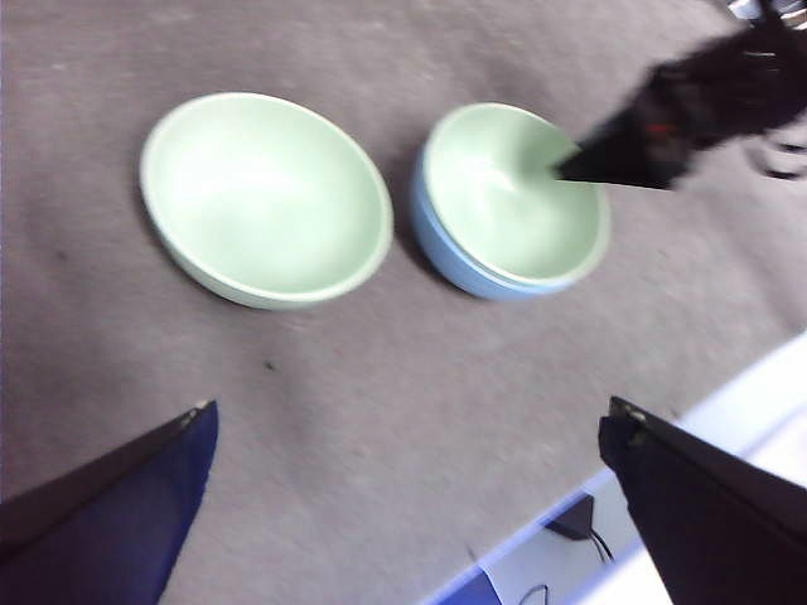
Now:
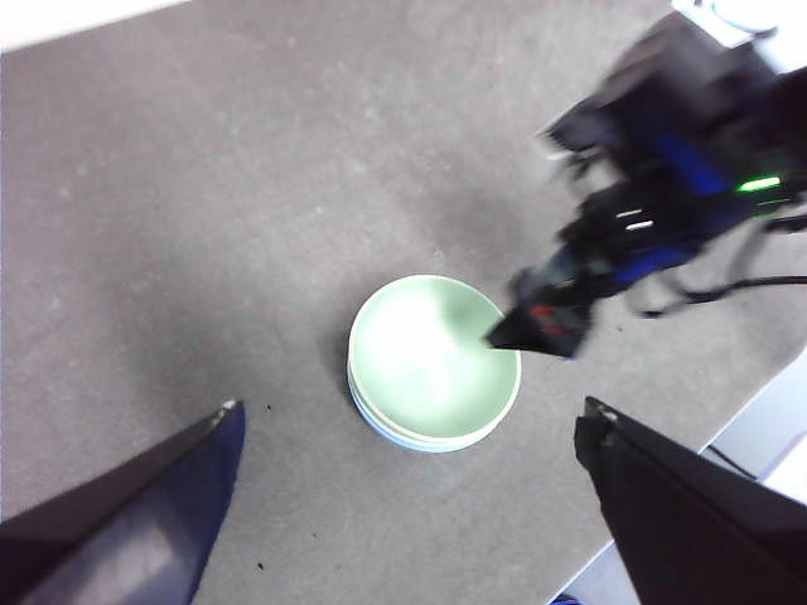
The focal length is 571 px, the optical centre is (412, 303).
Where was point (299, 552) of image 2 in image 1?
[318, 364]
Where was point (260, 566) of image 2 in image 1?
[270, 366]
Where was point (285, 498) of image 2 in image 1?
hidden
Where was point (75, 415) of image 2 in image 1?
[58, 125]
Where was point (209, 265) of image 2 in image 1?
[255, 29]
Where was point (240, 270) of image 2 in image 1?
[289, 49]
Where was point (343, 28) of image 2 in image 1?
out of view
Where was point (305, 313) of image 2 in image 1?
[358, 121]
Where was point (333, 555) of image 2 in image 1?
[357, 378]
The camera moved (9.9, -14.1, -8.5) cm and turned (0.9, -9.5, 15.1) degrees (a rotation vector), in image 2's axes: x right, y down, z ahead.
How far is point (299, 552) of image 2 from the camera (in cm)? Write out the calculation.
In image 1: (318, 364)
Lens distortion: small
With the camera's turn undone = (318, 364) rotated by (-0.9, 9.5, -15.1) degrees = (432, 382)
Shift in y = 382 - 552 = -170 px
Pixels from centre = 382 - 303 = 79 px
Depth = (focal length * move down - pixels from centre * move ahead) / shift = (571 * (-14.1) - 79 * (-8.5)) / (-170) = (-8051.1 - (-671.5)) / (-170) = -7379.6 / (-170) = 43.4 cm
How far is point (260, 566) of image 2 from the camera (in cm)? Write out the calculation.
In image 1: (270, 366)
Lens distortion: small
With the camera's turn undone = (270, 366) rotated by (-0.9, 9.5, -15.1) degrees = (388, 395)
Shift in y = 395 - 566 = -171 px
Pixels from centre = 395 - 303 = 92 px
Depth = (focal length * move down - pixels from centre * move ahead) / shift = (571 * (-14.1) - 92 * (-8.5)) / (-171) = (-8051.1 - (-782)) / (-171) = -7269.1 / (-171) = 42.5 cm
